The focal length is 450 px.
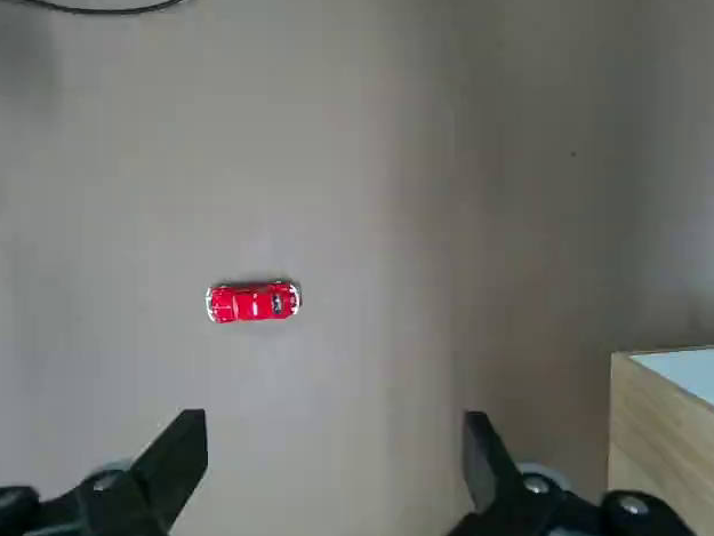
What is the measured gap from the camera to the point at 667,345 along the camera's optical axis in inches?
22.86

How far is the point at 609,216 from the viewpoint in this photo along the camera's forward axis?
0.554 m

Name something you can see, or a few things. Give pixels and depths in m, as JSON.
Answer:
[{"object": "car", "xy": [253, 304], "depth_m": 0.545}]

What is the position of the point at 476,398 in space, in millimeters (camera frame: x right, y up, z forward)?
(162, -176, 592)

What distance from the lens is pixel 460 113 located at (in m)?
0.535

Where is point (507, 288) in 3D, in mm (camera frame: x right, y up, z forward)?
(194, -27, 569)

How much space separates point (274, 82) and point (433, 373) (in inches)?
16.36

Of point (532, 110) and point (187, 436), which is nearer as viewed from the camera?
point (187, 436)

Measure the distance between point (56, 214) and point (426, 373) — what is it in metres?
0.512

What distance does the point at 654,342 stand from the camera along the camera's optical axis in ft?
1.902

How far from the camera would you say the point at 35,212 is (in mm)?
551

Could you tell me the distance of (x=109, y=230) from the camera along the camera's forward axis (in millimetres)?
556

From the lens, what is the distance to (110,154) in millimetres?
541

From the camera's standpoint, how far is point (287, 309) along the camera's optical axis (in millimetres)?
554

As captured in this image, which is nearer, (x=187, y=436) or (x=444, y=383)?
(x=187, y=436)

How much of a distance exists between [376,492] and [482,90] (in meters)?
0.547

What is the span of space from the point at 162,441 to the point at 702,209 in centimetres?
66.5

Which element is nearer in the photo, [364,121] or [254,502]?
[364,121]
